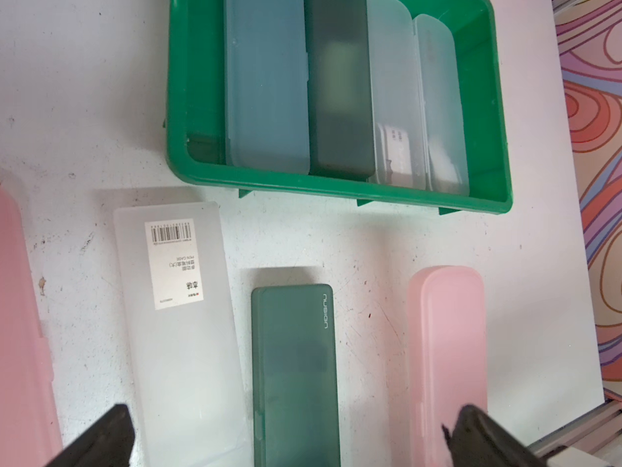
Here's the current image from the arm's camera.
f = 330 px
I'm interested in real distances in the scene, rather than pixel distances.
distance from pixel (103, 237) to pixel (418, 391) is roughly 26.1 centimetres
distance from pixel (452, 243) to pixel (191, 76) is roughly 33.9 centimetres
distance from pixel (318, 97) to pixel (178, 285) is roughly 19.8 centimetres
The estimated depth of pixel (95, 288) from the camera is 21.6 centimetres.
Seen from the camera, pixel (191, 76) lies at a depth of 26.8 centimetres.
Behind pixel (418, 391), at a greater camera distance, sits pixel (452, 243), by 15.3 centimetres.
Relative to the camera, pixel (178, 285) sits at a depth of 22.2 centimetres.
